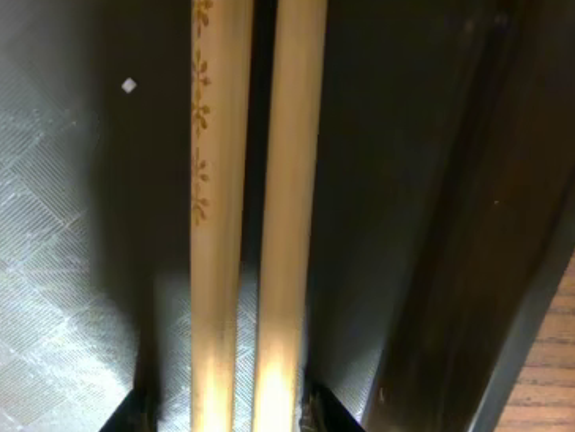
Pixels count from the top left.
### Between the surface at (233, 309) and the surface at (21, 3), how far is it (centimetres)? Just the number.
5.3

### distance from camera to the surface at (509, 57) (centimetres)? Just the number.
7.6

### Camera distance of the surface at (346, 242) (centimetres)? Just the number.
8.5

